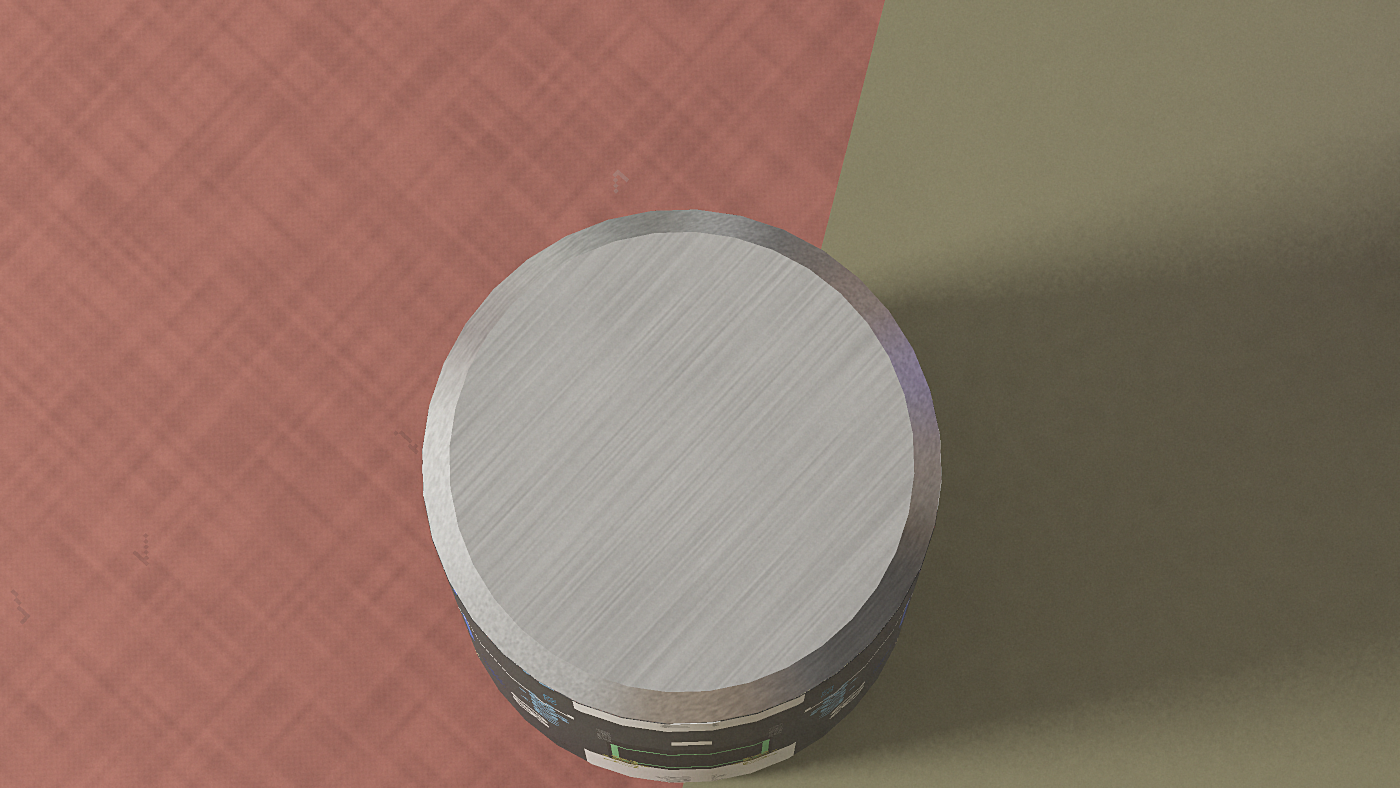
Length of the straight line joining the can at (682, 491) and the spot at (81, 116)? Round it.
The distance of the can at (682, 491) from the spot at (81, 116) is about 0.17m.
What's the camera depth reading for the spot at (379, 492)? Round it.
Measured from the camera, the spot at (379, 492) is 0.87m away.
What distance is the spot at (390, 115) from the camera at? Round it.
The photo places the spot at (390, 115) at a depth of 0.88m.
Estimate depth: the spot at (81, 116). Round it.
From the lens, the spot at (81, 116) is about 0.88m away.
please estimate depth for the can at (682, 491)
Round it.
Along the camera's viewing axis, the can at (682, 491) is 0.76m out.
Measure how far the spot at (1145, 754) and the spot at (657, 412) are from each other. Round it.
As the crow flies, the spot at (1145, 754) to the spot at (657, 412) is 0.14m.
